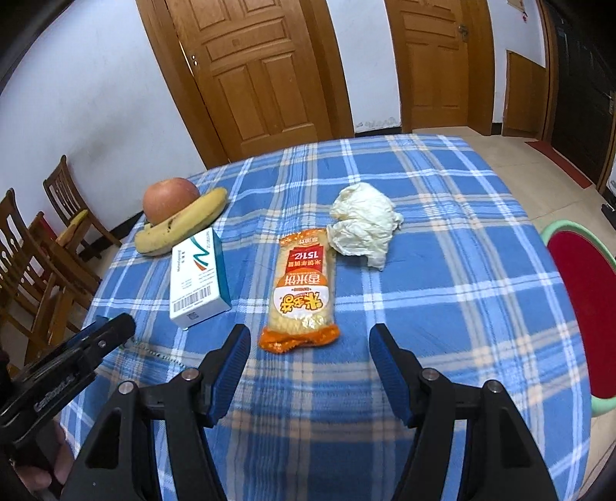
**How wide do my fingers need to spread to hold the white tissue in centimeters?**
Approximately 4.8 cm.

